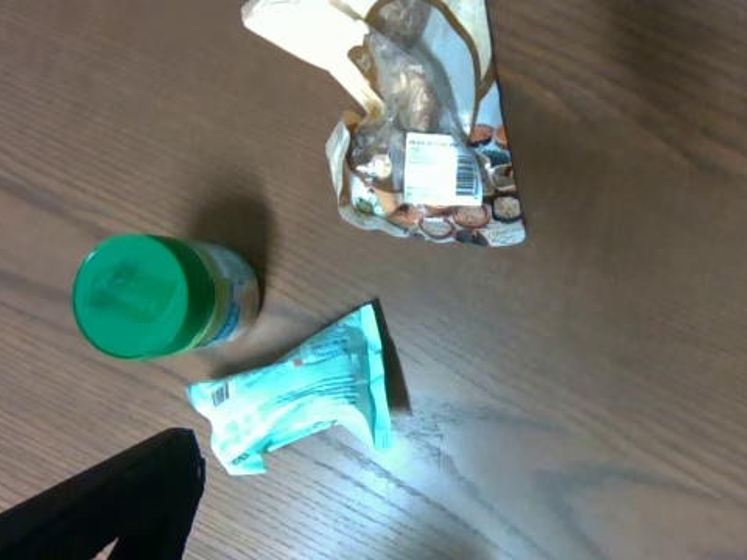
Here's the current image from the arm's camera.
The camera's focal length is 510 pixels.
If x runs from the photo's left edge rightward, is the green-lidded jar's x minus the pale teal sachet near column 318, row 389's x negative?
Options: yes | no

yes

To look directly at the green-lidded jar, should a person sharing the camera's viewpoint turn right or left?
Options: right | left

left

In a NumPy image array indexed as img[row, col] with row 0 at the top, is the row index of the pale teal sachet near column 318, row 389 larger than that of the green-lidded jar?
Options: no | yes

yes

